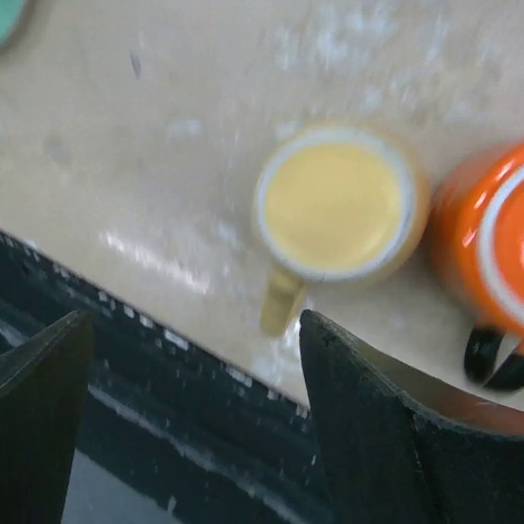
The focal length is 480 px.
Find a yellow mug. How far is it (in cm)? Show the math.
Position in the image: (342, 187)
Edge pixels: (283, 143), (361, 283)
Apparent size = sqrt((361 - 283)^2 + (283 - 143)^2) = 160 px
Physical size ≈ 5.9 cm
Distance = focal length * physical size / apparent size = 480 * 5.9 / 160 = 17.7 cm
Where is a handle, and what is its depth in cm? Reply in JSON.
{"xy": [506, 379], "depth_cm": 19.9}
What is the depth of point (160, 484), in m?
0.321
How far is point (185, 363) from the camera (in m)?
0.310
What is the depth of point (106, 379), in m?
0.328
